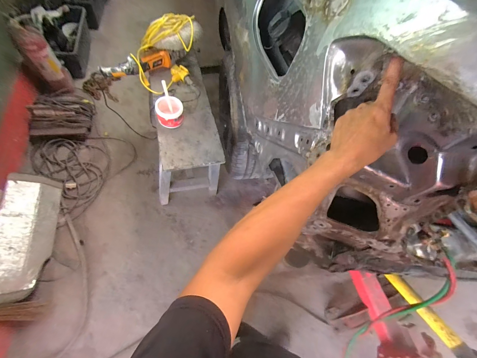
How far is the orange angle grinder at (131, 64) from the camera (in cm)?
95.4
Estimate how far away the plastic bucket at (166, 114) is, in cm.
86.4
